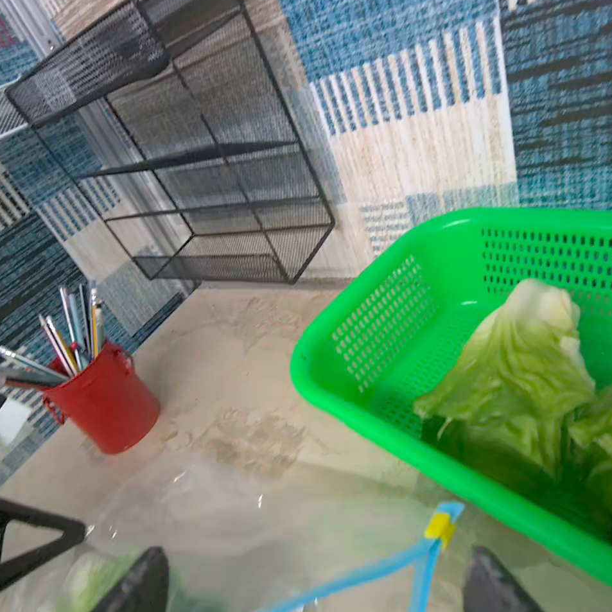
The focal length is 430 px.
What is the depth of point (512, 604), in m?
0.078
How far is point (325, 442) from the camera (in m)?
0.437
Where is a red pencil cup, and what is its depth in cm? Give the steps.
Pixel: (107, 400)
Endpoints: (81, 372), (134, 444)
Apparent size = √((134 − 81)² + (444 − 372)²) = 89 px
Real size ≈ 11.1 cm
Distance = focal length × real size ÷ apparent size = 430 × 11.1 ÷ 89 = 53.6 cm
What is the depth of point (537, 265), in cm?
41.9
